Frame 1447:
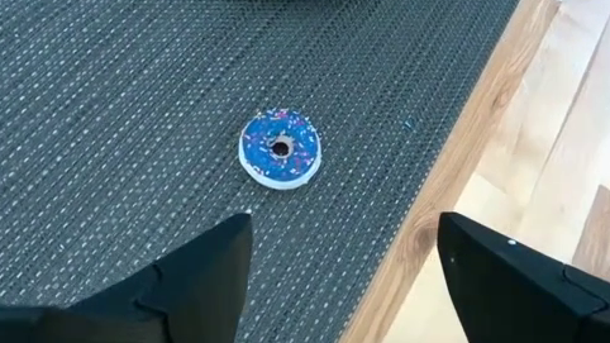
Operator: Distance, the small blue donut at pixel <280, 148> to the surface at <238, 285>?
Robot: 16.4 centimeters
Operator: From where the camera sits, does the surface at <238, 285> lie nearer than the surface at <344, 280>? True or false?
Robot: true
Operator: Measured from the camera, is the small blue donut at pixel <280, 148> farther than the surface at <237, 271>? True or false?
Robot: true
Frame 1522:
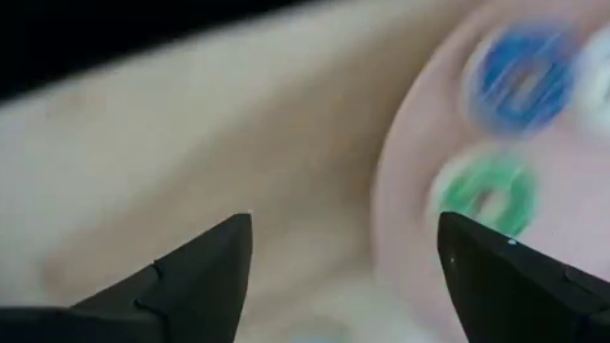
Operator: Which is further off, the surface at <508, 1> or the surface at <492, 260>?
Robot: the surface at <508, 1>
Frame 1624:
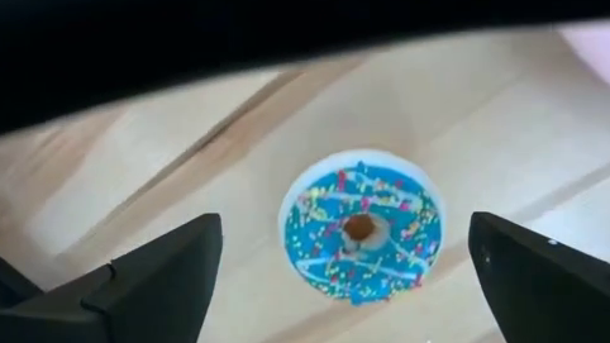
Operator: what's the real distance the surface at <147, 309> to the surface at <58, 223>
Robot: 11.8 centimeters
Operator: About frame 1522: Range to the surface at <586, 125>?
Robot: 20.3 centimeters
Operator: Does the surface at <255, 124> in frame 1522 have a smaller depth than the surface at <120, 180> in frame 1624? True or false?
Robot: false
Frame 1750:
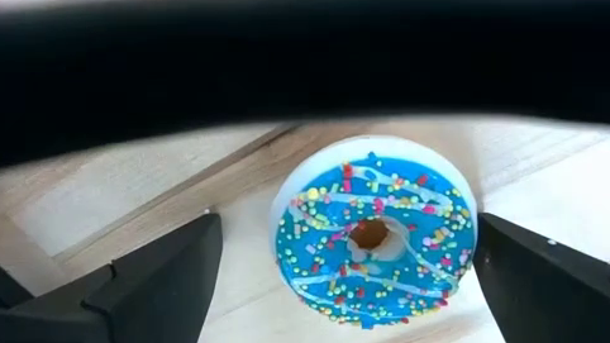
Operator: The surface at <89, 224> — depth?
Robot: 12.3 centimeters
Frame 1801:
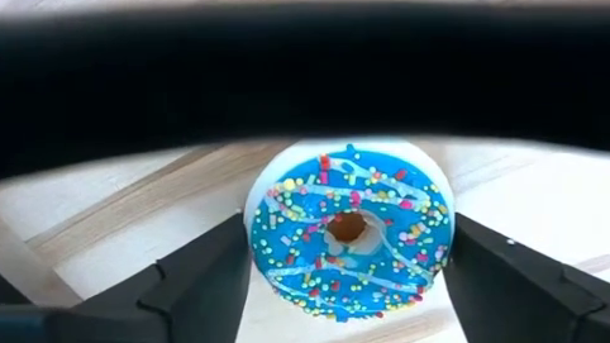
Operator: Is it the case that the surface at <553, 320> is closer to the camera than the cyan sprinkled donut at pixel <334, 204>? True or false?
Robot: true
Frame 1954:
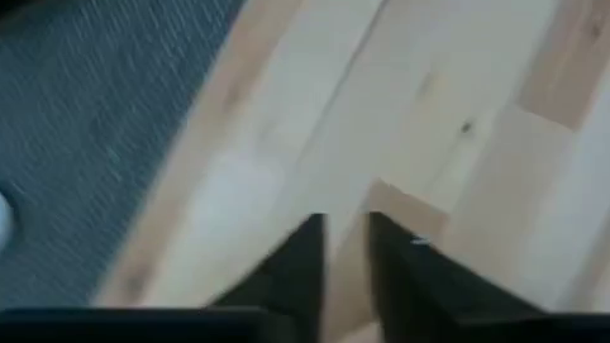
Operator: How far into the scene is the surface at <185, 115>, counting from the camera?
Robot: 25.3 centimeters
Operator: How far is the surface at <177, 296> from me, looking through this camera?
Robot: 24.9 centimeters
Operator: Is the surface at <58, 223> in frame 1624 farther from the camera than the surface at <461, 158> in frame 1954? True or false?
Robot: false
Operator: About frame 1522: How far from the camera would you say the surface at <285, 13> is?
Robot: 18.7 centimeters
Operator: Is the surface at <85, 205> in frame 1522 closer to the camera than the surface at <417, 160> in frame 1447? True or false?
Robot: true
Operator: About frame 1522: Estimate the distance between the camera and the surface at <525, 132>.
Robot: 20.3 centimeters
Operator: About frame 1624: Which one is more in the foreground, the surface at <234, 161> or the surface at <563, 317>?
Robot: the surface at <563, 317>
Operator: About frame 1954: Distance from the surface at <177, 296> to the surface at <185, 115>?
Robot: 11.0 centimeters
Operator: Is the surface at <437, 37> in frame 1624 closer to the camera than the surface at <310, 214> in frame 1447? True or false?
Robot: true
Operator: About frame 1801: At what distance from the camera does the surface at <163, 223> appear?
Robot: 12.4 centimeters
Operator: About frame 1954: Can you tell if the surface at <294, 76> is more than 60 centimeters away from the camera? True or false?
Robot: false
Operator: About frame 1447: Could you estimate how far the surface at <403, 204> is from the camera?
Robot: 27.1 centimeters
